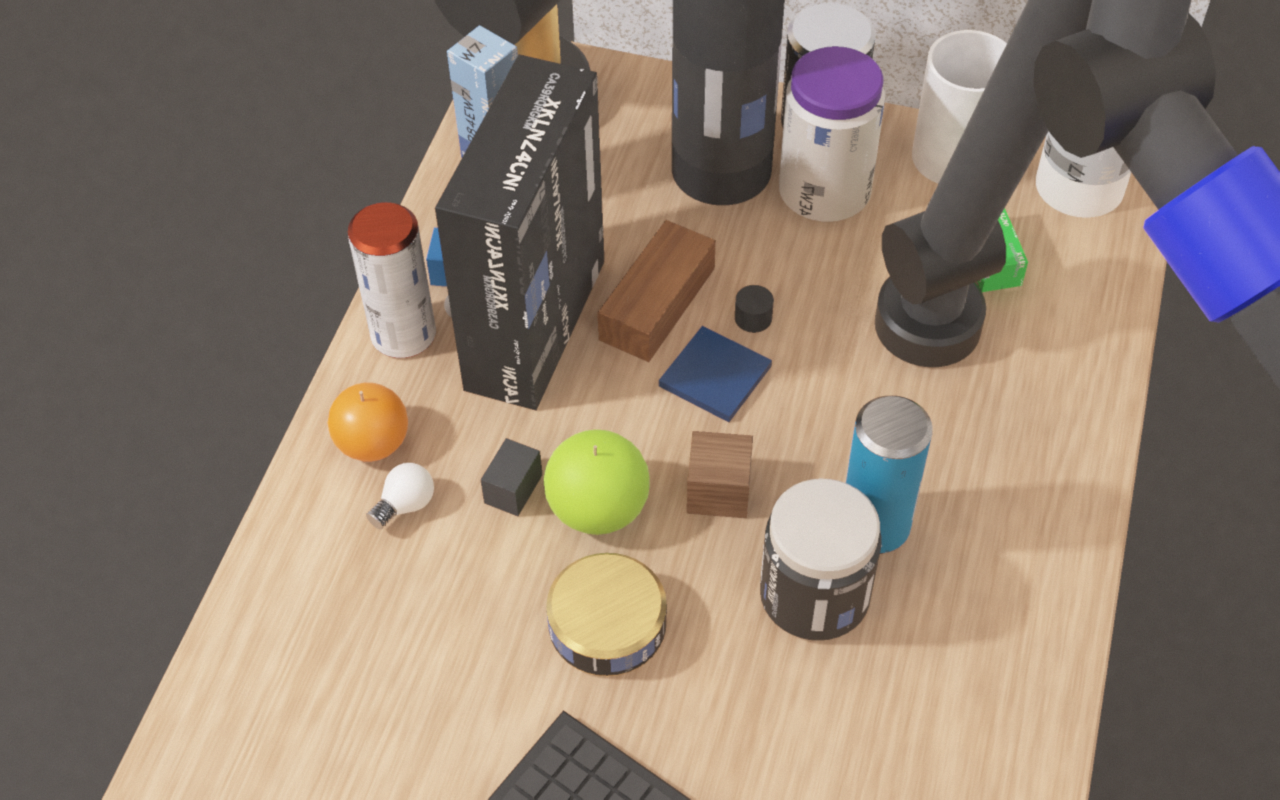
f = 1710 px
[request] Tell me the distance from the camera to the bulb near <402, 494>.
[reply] 1.27 m.
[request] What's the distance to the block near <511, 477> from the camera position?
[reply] 1.27 m.
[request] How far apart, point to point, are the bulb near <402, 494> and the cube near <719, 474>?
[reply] 0.23 m.
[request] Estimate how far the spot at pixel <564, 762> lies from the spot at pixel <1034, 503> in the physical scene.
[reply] 0.41 m.
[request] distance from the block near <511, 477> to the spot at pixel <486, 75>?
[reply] 0.31 m.
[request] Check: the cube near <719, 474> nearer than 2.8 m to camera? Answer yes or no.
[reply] Yes.
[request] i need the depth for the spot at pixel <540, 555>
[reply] 1.27 m.
